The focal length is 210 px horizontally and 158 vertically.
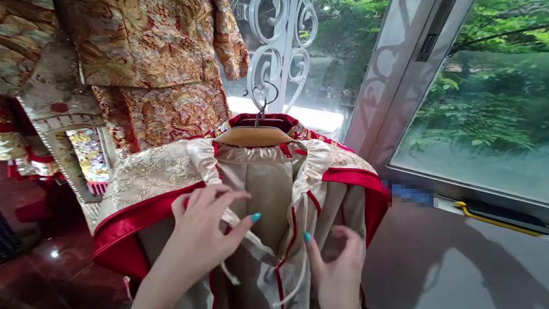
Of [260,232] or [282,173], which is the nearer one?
[282,173]

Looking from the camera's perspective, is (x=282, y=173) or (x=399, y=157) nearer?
(x=282, y=173)

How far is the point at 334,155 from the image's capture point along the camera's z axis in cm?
37.4

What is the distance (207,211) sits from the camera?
0.844 feet

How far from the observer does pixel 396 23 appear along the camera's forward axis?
0.433m

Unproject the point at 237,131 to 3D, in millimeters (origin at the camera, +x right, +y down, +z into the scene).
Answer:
(-59, -52, 325)

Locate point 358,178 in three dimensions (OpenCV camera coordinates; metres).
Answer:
(0.148, 0.052, 0.394)

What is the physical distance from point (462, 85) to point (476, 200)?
1966mm

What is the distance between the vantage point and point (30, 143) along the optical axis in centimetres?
54.8

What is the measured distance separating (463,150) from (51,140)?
112.5cm

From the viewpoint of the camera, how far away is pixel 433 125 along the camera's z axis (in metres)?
1.968

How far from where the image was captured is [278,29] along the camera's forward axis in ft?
0.927

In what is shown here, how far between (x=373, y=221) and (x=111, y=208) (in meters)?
0.491

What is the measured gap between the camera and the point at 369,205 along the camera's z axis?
0.472 meters

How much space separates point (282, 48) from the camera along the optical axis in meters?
0.311

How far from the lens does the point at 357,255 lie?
0.349 meters

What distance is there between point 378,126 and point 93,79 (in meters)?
0.728

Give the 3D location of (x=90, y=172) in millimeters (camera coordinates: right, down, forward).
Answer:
(-532, 63, 601)

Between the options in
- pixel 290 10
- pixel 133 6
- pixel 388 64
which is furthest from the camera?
pixel 388 64

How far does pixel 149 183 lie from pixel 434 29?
2.278 feet

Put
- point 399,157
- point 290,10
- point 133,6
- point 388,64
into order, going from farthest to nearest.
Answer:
point 399,157
point 388,64
point 133,6
point 290,10

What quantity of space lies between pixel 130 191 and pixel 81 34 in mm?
376
